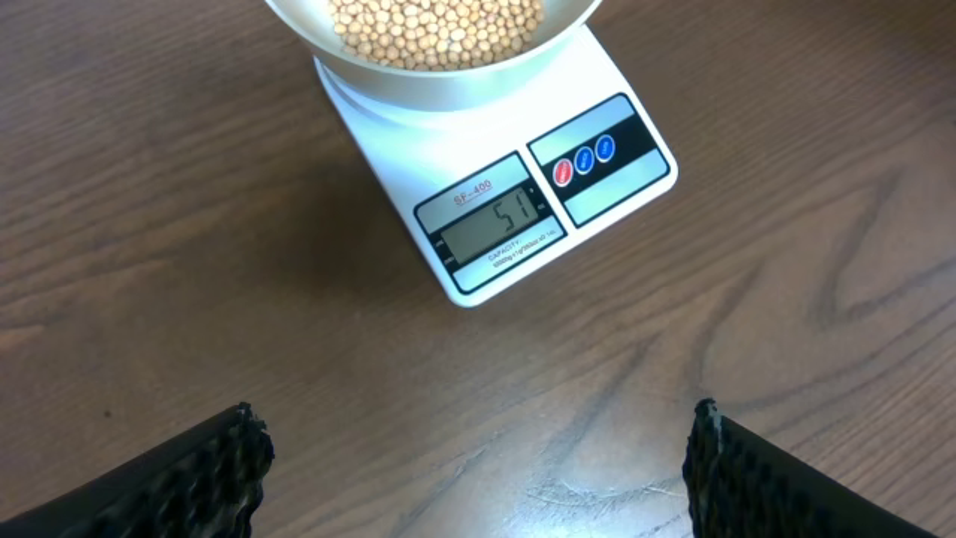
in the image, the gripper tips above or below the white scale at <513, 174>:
below
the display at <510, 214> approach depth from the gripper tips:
18.4 cm
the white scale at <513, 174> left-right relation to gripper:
right
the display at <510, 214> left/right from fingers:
1.6 cm right
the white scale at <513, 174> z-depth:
27.1 cm
